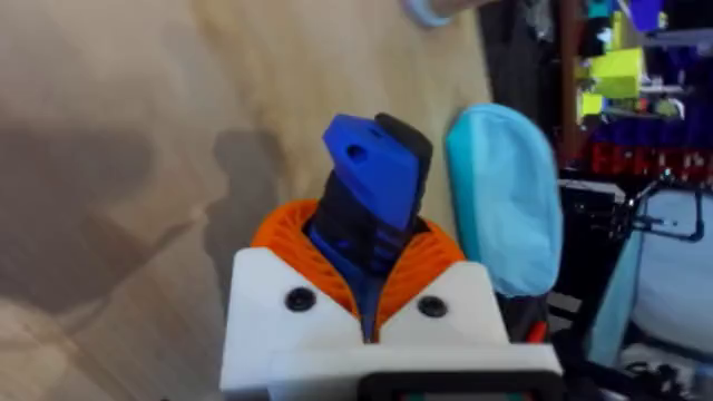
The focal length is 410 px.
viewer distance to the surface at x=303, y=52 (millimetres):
257
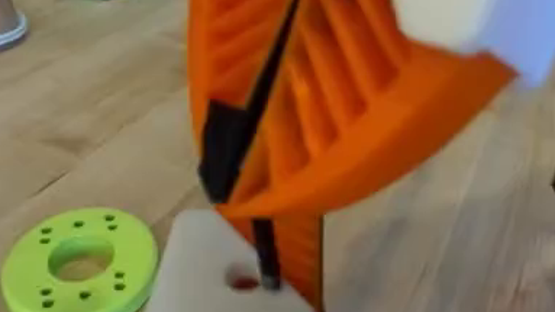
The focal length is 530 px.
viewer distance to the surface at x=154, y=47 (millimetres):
580
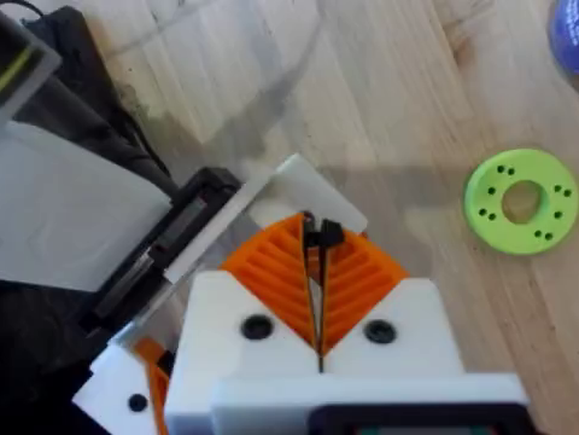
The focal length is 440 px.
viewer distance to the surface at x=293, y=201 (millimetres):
215
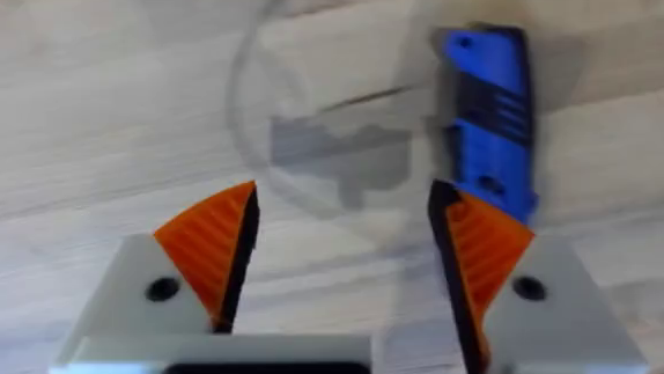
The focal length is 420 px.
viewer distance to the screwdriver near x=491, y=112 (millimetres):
235
